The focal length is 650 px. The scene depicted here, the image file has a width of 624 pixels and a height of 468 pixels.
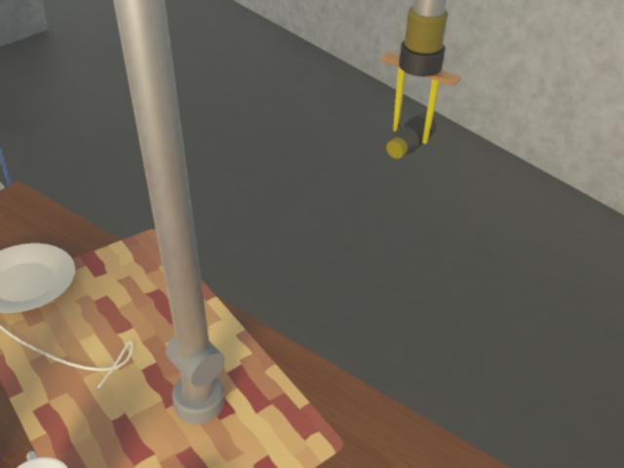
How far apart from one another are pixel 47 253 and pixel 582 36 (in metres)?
2.298

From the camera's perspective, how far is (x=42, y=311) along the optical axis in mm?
1129

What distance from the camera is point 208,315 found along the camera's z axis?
1148mm

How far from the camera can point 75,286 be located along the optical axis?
1.181 m

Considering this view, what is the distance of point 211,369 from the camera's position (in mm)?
919

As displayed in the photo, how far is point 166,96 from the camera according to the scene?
63.0 centimetres

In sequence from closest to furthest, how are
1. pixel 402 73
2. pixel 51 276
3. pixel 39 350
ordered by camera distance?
pixel 402 73
pixel 39 350
pixel 51 276

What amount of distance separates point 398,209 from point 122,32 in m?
2.206

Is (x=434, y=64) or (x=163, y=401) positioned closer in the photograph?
(x=434, y=64)

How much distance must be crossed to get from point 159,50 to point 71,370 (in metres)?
0.635

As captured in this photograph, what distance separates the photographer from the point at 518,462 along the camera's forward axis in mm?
1846

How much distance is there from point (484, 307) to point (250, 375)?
144.8cm

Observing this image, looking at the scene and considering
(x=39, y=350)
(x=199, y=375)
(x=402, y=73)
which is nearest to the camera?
(x=199, y=375)

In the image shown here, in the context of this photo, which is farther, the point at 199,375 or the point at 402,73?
the point at 402,73

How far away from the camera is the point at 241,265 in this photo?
2.395 m

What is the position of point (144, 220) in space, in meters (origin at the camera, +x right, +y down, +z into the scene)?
(-0.659, -0.052, 2.556)

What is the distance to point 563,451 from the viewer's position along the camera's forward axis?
1.882 meters

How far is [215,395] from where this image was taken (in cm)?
97.8

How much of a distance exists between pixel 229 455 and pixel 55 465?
243 mm

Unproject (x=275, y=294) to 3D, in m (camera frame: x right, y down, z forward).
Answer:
(-0.129, 0.215, 2.292)

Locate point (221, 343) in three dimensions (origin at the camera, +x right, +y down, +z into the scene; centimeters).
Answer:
(-15.3, 18.6, 110.1)

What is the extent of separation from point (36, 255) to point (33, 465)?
1.685 ft

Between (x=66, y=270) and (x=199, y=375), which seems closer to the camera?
(x=199, y=375)
